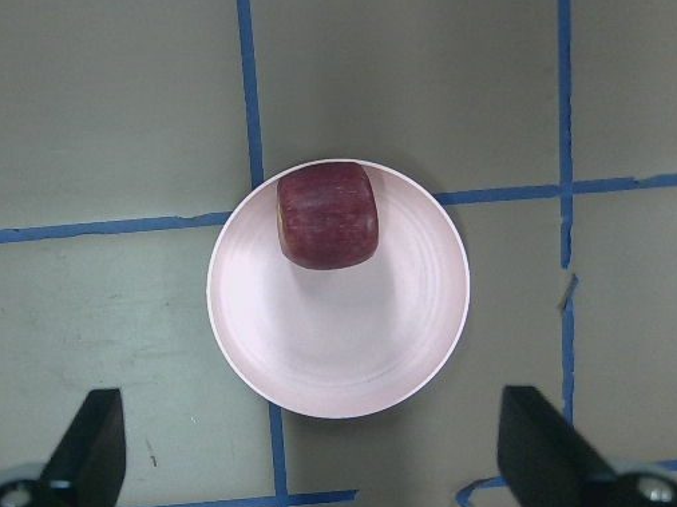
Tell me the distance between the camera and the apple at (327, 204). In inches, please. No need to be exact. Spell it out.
Sixteen inches
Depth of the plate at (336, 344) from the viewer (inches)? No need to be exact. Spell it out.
Twenty inches
